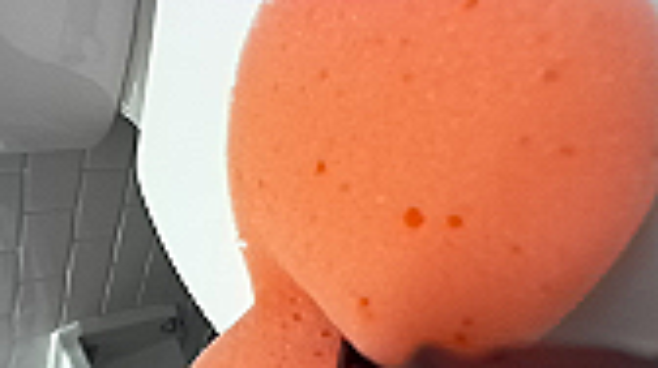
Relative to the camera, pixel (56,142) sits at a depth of 41.2 cm.
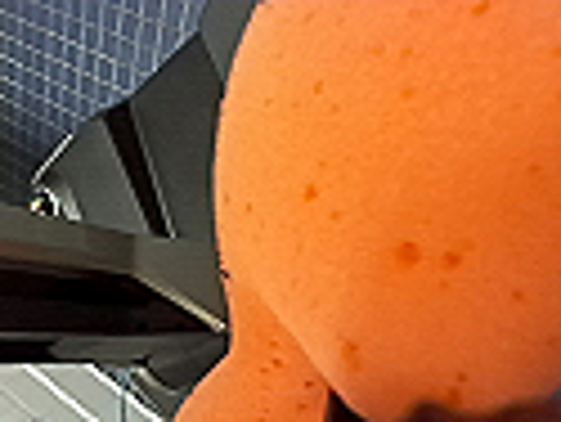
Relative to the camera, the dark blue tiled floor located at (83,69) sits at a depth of 91.1 cm.
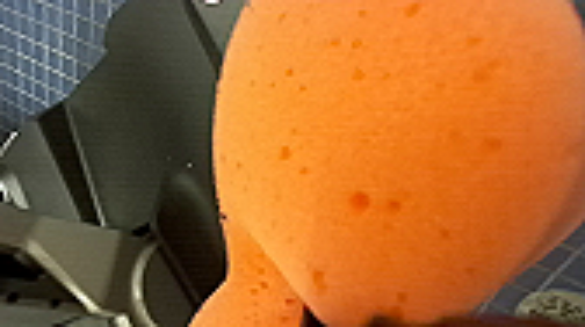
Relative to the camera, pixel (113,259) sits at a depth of 28.7 cm.
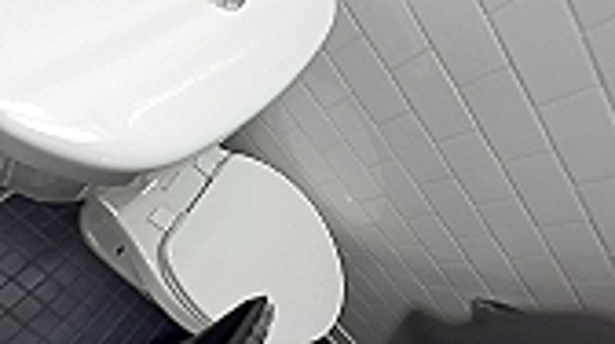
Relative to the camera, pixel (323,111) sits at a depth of 66.3 cm.
